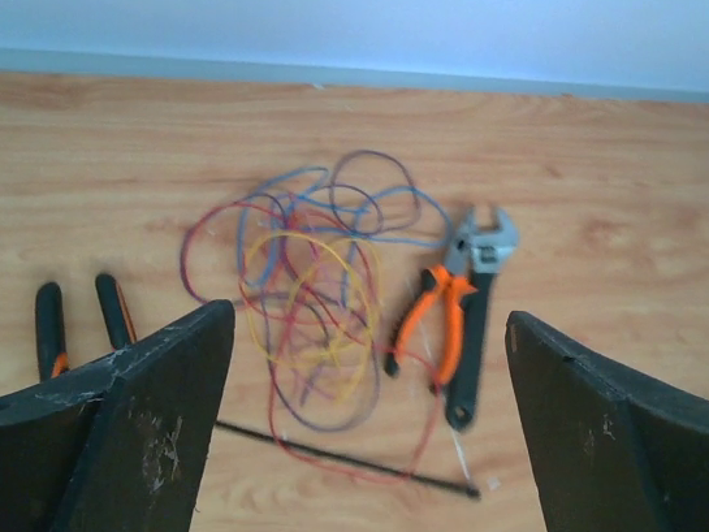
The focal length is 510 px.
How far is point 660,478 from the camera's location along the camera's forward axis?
69 mm

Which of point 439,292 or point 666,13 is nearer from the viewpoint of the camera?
point 439,292

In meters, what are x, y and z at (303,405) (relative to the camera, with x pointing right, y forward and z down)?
(-0.037, 0.374, 0.101)

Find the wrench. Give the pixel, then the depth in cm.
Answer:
(481, 249), 43.4 cm

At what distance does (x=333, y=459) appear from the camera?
369mm

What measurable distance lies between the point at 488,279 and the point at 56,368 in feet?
1.064

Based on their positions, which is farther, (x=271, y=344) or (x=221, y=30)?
(x=221, y=30)

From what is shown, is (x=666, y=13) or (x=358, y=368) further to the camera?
(x=666, y=13)

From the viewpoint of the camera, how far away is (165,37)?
1.347ft

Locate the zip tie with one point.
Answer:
[349, 459]

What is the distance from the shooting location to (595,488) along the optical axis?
3.50 inches

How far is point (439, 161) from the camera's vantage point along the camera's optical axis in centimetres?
46.1

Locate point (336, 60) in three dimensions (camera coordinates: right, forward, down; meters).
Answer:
(-0.017, 0.463, -0.189)

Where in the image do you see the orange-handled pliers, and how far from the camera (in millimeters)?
[454,334], 397 millimeters

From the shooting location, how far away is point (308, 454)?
36.6cm

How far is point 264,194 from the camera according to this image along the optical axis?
41.2 cm

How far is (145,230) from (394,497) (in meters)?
0.269

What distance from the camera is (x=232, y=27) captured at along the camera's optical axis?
0.410m

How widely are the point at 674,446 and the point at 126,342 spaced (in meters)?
0.334

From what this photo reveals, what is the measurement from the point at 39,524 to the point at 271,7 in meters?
0.402
